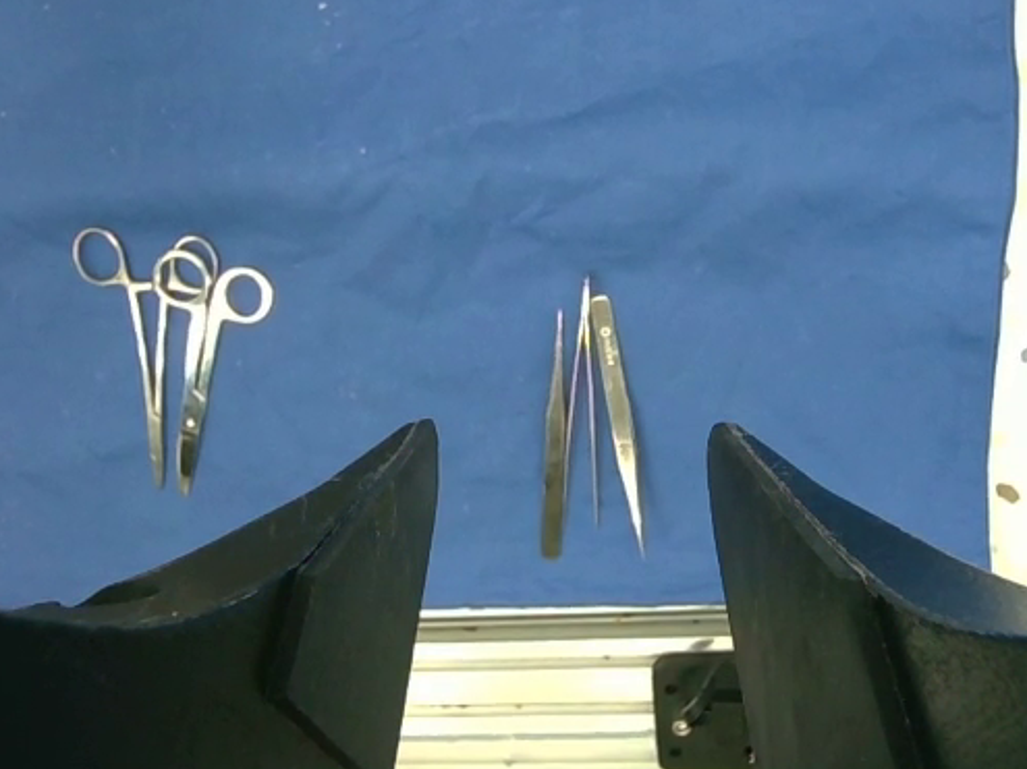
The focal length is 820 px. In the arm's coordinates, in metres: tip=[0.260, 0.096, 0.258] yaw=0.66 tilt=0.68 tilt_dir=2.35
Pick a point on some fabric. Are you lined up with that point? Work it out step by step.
Fabric: at (445, 77)
Where the gripper would land if it went straight down: (626, 282)
Error right in the image ~ -0.083 m
Error up in the image ~ 0.092 m
Image right, in the arm's axes = (cos(yaw), sin(yaw)) = (cos(0.66), sin(0.66)) = (0.790, 0.613)
Image up, in the arm's axes = (-sin(yaw), cos(yaw)) = (-0.613, 0.790)
Move = error right * image right + error up * image up = -0.083 * (0.790, 0.613) + 0.092 * (-0.613, 0.790) = (-0.122, 0.022) m
New position = tip + move = (0.260, 0.096) + (-0.122, 0.022) = (0.138, 0.118) m
Distance to move = sqrt((-0.122)**2 + 0.022**2) = 0.124 m
Lined up (within 0.02 m)? 0.124 >= 0.02, so no
